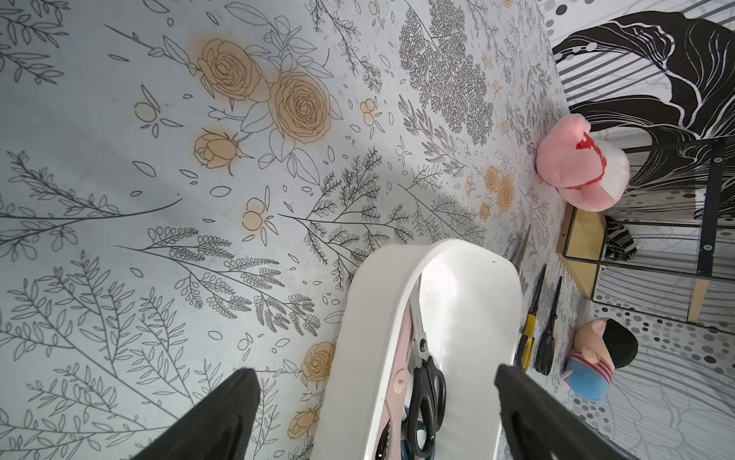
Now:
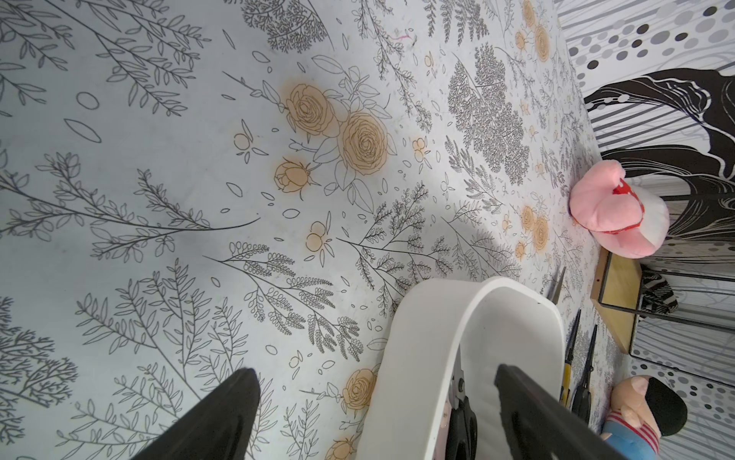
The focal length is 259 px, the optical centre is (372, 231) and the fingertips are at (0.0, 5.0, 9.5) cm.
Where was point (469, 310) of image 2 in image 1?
[416, 274]
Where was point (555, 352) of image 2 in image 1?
[514, 307]
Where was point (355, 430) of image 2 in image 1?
[318, 400]
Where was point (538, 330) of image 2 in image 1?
[494, 288]
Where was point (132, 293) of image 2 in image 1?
[30, 293]
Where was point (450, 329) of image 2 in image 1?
[396, 295]
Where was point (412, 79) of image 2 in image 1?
[355, 30]
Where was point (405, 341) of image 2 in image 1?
[359, 313]
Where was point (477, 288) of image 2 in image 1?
[426, 252]
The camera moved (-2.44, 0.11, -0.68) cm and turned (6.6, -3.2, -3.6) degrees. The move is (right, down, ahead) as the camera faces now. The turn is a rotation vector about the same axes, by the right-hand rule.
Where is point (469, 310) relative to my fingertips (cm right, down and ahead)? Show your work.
Same point in image 1: (416, 274)
Lens distortion: small
With the camera's turn undone = (416, 274) rotated by (-6.6, 3.2, 3.6) degrees = (429, 309)
Disparity in x = 429 - 469 = -40 px
Pixels from centre = 429 - 372 = 57 px
Depth = (focal length * move right - pixels from centre * move ahead) / disparity = (259 * (-2.44) - 57 * (-0.68)) / (-40) = (-631.96 - (-38.76)) / (-40) = -593.2 / (-40) = 14.8 cm
Right of the camera ~ 5.6 cm
Down from the camera ~ 4.2 cm
Offset = (right, down, depth) - fingertips = (5.6, 4.2, 14.8) - (0.0, 5.0, 9.5) = (5.6, -0.8, 5.3) cm
Between the fingers? no
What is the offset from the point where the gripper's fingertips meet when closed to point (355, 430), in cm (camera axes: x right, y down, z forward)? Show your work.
Same point in image 1: (318, 400)
Lens distortion: small
With the camera's turn undone = (318, 400) rotated by (-6.6, 3.2, 3.6) degrees = (317, 440)
Disparity in x = 317 - 355 = -38 px
Pixels from centre = 317 - 372 = -55 px
Depth = (focal length * move right - pixels from centre * move ahead) / disparity = (259 * (-2.44) - (-55) * (-0.68)) / (-38) = (-631.96 - 37.4) / (-38) = -669.36 / (-38) = 17.6 cm
Right of the camera ~ -1.1 cm
Down from the camera ~ 12.6 cm
Offset = (right, down, depth) - fingertips = (-1.1, 12.6, 17.6) - (0.0, 5.0, 9.5) = (-1.1, 7.6, 8.1) cm
Between the fingers? no
